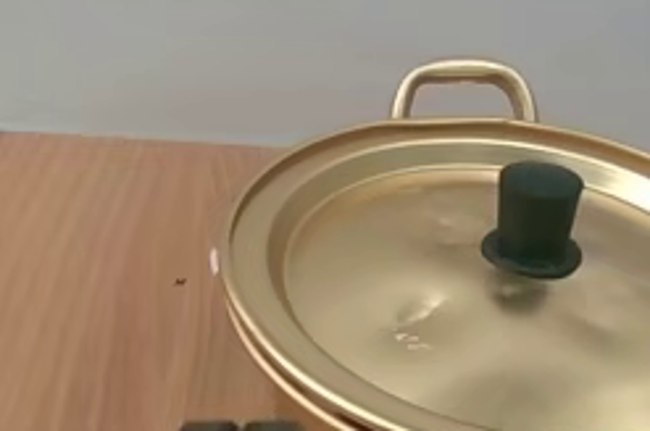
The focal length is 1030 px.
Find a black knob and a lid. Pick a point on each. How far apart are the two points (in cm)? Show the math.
Black knob: pixel (530, 243), depth ≈ 27.5 cm
Lid: pixel (611, 306), depth ≈ 26.9 cm
Difference across the image ≈ 2.6 cm
Depth difference = 27.5 − 26.9 = 0.6 cm
Total distance = √(difference across the image² + depth difference²) = √(2.6² + 0.6²) = 2.7 cm
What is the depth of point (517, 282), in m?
0.272
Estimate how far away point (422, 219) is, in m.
0.305
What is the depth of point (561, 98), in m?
0.483
